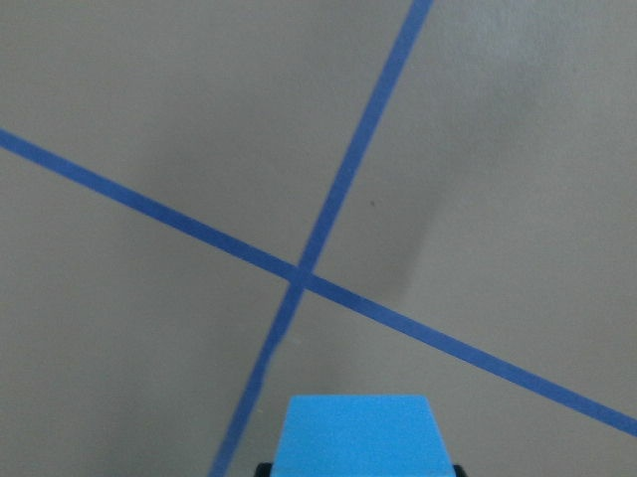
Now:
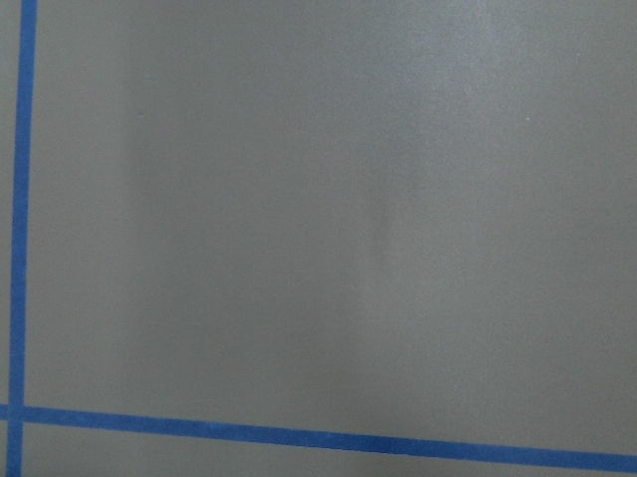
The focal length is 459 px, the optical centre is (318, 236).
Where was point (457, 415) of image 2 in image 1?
[116, 157]
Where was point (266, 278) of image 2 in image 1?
out of view
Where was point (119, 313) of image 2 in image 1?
out of view
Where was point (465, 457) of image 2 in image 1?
[111, 198]
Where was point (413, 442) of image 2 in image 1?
[70, 168]
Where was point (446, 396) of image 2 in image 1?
[112, 136]
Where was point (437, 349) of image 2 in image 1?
[118, 89]
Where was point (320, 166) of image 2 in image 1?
out of view
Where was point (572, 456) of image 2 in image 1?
[204, 230]
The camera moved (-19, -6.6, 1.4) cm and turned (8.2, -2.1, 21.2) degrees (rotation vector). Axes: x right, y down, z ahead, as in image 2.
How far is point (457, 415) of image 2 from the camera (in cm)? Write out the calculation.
Match in image 1: (116, 157)
Lens distortion: small
With the camera's turn undone = (116, 157) rotated by (-8.2, 2.1, -21.2) degrees = (133, 296)
Parallax in x = 133 − 457 = -324 px
Pixels from centre = 133 − 318 = -185 px
Depth = (focal length × move right − pixels from centre × move ahead) / parallax = (459 × (-19) − (-185) × 1.4) / (-324) = (-8721 − (-259)) / (-324) = -8462 / (-324) = 26.1 cm
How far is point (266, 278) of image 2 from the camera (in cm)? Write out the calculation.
Match in image 1: out of view, so can't triangulate
Depth ≈ 27.0 cm
